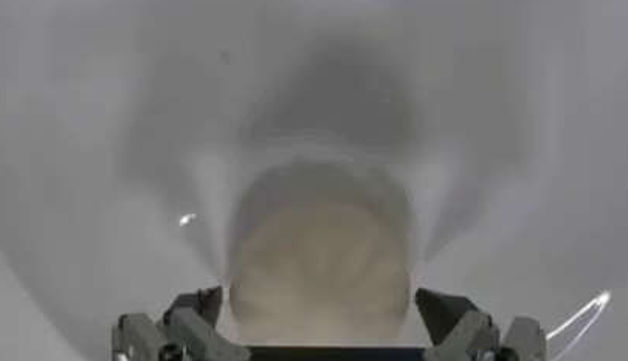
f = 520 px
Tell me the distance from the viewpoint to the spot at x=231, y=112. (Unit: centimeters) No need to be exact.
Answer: around 23cm
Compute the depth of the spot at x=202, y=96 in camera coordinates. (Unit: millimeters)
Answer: around 229mm
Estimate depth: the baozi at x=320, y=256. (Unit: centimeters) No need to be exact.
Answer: around 24cm
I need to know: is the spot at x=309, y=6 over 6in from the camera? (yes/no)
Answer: yes
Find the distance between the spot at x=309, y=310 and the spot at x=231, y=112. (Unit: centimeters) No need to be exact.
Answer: around 10cm
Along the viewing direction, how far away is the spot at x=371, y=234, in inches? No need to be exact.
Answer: around 10in
